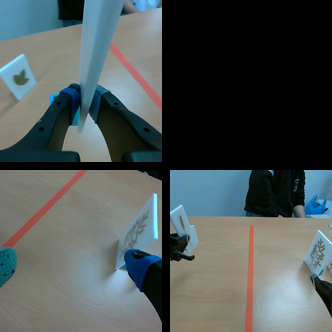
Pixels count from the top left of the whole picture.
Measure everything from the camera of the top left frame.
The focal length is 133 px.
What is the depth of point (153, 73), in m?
0.337
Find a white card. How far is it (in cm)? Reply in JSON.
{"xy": [96, 40], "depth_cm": 5.9}
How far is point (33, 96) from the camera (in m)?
0.320
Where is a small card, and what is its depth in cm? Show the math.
Pixel: (18, 77)
Endpoints: (7, 86), (30, 69)
Span in pixels = sqrt((30 - 7)^2 + (86 - 69)^2) = 29 px
Physical span ≈ 6.2 cm
Depth = focal length * physical span / span in pixels = 133 * 6.2 / 29 = 28.4 cm
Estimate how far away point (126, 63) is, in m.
0.364
